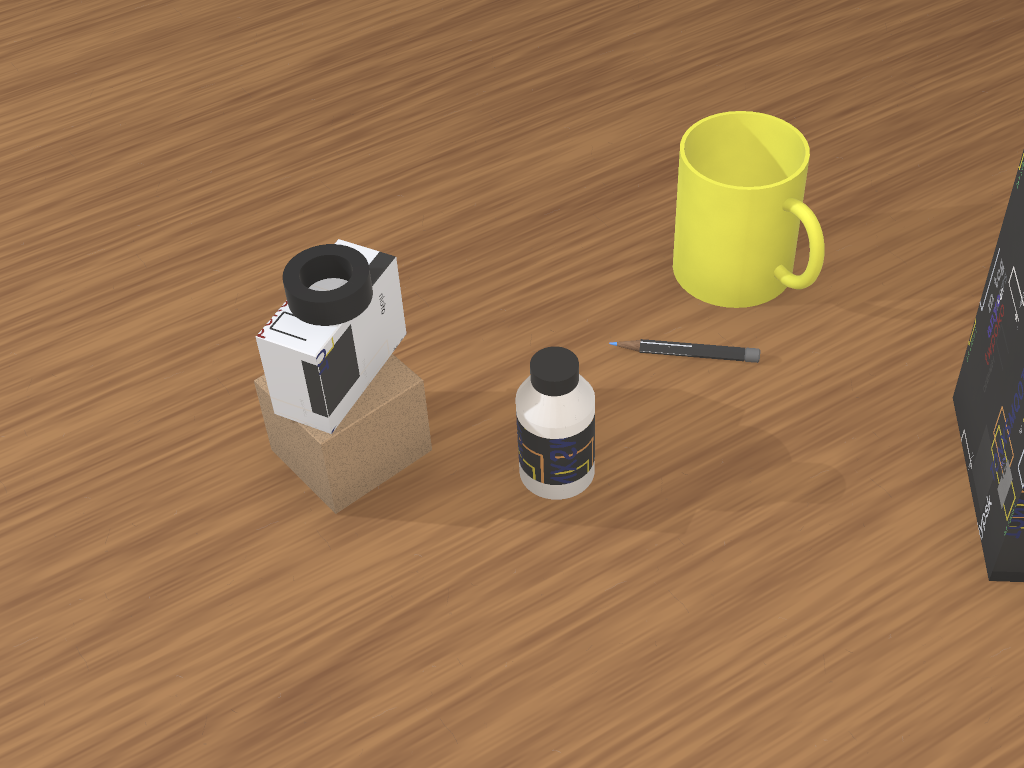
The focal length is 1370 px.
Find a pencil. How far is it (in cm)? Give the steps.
Pixel: (692, 350)
Endpoints: (609, 343), (759, 355)
Size in the image = √((759 - 609)² + (355 - 343)²) = 150 px
Real size ≈ 10.6 cm
Distance = focal length · real size / size in the image = 1370 · 10.6 / 150 = 96.8 cm
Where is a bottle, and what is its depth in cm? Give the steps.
Pixel: (556, 426)
Endpoints: (517, 423), (594, 423)
Size in the image = 594 - 517 = 77 px
Real size ≈ 4.8 cm
Distance = focal length · real size / size in the image = 1370 · 4.8 / 77 = 85.4 cm
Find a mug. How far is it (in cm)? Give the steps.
Pixel: (743, 224)
Endpoints: (749, 111), (749, 306)
Size in the image = 306 - 111 = 195 px
Real size ≈ 14.1 cm
Distance = focal length · real size / size in the image = 1370 · 14.1 / 195 = 99.1 cm
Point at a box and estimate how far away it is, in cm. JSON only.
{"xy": [334, 354], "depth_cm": 81.7}
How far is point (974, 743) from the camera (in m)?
0.764
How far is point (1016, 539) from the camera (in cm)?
80.5
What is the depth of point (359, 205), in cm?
110.9
